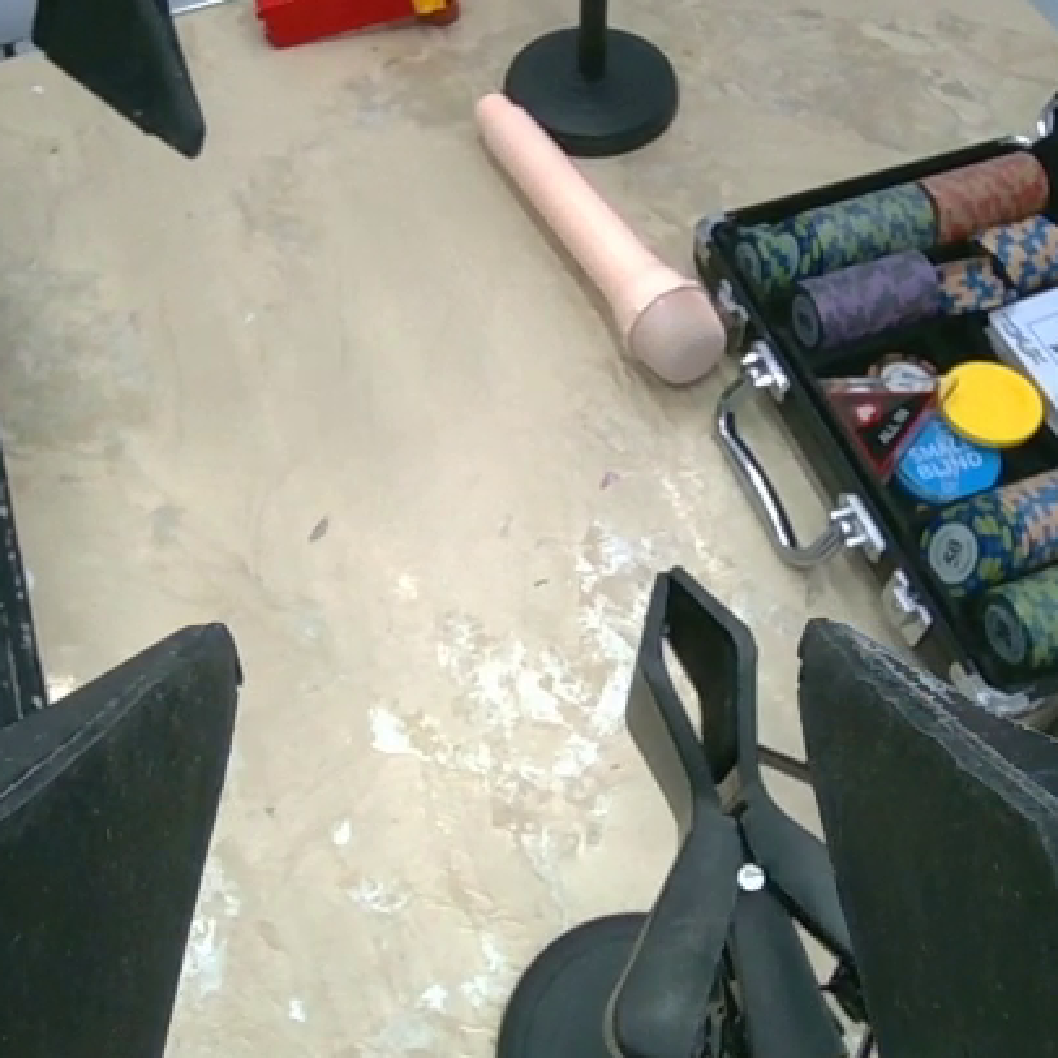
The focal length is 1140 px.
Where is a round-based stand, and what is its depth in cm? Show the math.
Location: (605, 115)
Opposite edges: (504, 92), (676, 92)
Apparent span = 676 - 504 = 172 px
True span: about 10.6 cm
Distance from the camera = focal length * true span / apparent span = 1140 * 10.6 / 172 = 70.3 cm
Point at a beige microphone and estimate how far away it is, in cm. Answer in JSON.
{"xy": [668, 324], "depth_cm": 56.4}
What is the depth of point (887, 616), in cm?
52.2
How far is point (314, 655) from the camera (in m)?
0.52
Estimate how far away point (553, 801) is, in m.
0.48
